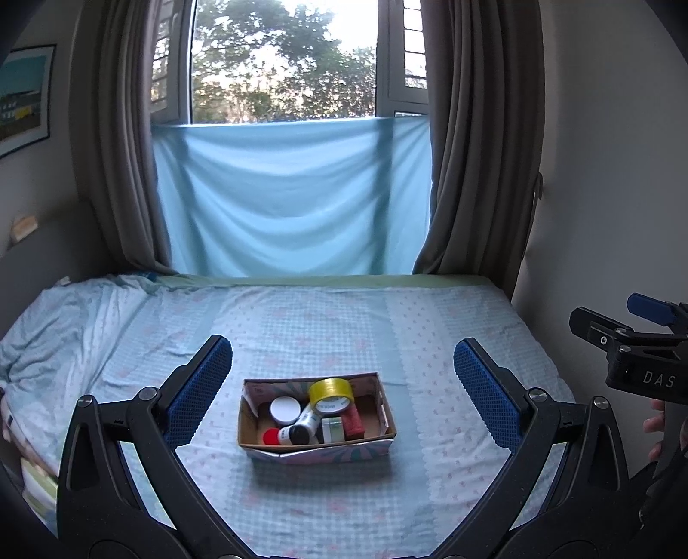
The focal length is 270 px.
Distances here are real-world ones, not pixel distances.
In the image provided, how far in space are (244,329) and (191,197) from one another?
71.7 cm

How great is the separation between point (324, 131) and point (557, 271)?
108.0 cm

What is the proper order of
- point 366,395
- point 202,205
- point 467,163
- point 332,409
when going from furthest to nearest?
point 202,205
point 467,163
point 366,395
point 332,409

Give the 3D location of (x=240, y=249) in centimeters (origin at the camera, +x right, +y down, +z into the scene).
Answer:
(-50.2, -6.9, 120.6)

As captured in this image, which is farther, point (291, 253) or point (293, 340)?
point (291, 253)

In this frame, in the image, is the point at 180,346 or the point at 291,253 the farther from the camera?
the point at 291,253

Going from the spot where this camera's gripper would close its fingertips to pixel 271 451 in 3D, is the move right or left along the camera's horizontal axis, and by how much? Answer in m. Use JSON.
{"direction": "left", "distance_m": 0.139}

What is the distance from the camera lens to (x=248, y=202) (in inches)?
43.15

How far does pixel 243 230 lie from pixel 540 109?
140.0cm

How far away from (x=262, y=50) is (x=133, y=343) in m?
1.25

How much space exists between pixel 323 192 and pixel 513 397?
1.09 metres

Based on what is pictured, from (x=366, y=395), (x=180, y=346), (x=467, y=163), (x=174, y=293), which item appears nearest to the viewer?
(x=366, y=395)

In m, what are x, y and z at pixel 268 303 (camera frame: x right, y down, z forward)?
(-0.267, 0.138, 0.895)

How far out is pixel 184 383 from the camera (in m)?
0.08

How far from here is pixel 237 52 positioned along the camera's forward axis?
79.9 cm

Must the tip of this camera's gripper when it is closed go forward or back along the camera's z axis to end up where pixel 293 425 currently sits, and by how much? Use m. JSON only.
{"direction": "forward", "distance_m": 0.328}

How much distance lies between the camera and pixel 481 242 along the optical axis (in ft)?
3.31

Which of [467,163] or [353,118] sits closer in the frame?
[467,163]

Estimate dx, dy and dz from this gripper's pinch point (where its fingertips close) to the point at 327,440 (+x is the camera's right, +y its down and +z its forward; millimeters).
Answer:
(-34, 327, 322)

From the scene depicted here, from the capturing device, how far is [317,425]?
0.49 m

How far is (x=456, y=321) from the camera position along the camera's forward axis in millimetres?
816

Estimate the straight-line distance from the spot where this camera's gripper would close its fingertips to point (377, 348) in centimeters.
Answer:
64.7

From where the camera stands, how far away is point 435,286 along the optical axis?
3.215ft

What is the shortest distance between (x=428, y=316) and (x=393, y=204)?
1.726 feet

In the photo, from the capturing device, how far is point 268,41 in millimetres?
791

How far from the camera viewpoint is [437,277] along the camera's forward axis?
1.04m

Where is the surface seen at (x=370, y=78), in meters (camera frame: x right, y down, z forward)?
(0.108, -0.769, 0.899)
